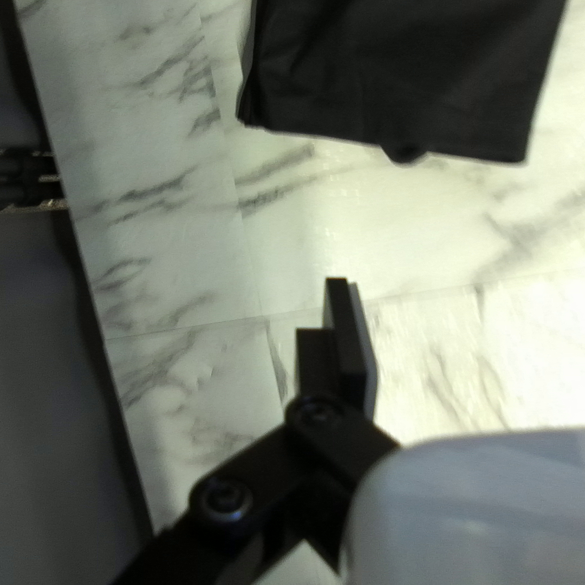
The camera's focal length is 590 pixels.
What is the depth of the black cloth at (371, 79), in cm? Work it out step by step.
Physical span ≈ 21.4 cm
Opposite edges: (246, 79), (542, 81)
Span in pixels = √((542 − 246)² + (81 − 79)²) = 296 px
Depth = focal length × physical span / span in pixels = 590 × 21.4 / 296 = 42.7 cm
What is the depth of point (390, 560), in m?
0.06
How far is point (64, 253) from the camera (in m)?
0.54
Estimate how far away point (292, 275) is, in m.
0.49
